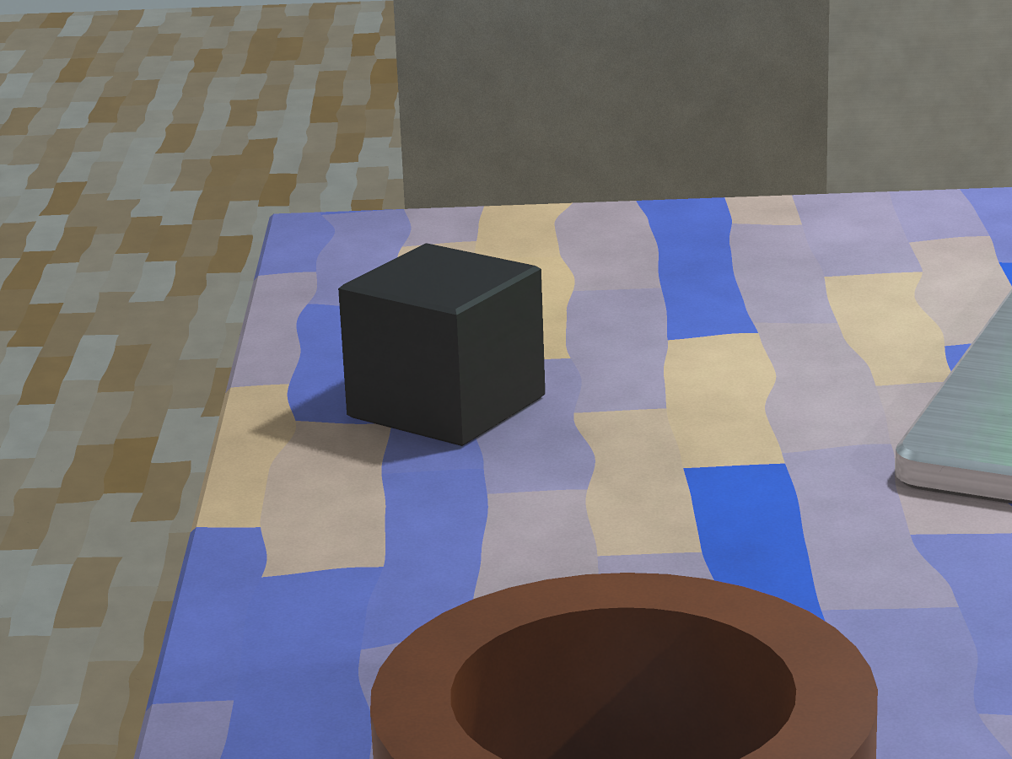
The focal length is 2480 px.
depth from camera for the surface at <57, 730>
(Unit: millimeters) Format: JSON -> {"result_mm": 2444}
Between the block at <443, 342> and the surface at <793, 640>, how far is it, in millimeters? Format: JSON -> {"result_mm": 236}
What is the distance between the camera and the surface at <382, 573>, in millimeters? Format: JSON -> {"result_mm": 706}
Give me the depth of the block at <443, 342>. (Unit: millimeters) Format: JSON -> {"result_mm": 772}
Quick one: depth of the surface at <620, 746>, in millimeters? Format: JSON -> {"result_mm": 595}
